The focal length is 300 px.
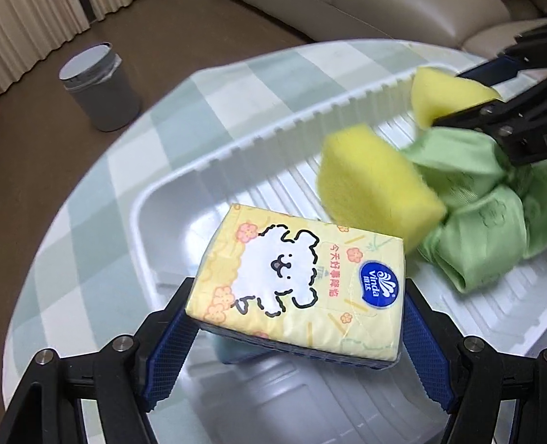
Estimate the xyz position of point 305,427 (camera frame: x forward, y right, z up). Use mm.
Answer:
(124, 14, -105)

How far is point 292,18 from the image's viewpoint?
932 mm

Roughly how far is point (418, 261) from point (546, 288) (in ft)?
0.302

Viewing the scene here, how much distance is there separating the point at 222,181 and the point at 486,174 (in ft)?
0.488

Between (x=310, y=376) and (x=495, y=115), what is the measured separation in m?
0.158

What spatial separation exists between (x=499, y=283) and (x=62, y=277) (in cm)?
30.2

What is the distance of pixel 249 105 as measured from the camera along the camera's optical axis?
0.234 metres

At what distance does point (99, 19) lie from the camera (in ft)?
5.397

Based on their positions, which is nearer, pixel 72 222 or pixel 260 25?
pixel 72 222

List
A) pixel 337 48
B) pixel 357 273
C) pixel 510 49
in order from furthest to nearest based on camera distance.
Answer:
1. pixel 337 48
2. pixel 510 49
3. pixel 357 273

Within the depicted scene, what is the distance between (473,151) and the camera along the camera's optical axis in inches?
4.47

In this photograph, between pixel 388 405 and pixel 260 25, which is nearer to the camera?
pixel 388 405

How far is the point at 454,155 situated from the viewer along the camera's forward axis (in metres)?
0.118

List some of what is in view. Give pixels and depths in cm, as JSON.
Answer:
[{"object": "yellow tissue pack", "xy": [299, 283], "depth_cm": 9.4}, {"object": "held sponge", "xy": [445, 95], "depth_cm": 14.3}, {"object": "white ribbed tray", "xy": [261, 148], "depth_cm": 18.1}, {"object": "blue pack", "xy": [232, 348], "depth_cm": 12.7}, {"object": "crumpled green cloth", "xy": [493, 215], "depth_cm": 11.0}]

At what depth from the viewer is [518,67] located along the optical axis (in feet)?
0.412

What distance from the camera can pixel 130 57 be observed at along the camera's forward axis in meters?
1.188

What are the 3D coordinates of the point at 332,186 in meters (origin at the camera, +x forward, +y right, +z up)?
(0.145, 0.029, 0.018)

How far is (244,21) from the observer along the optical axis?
45.83 inches
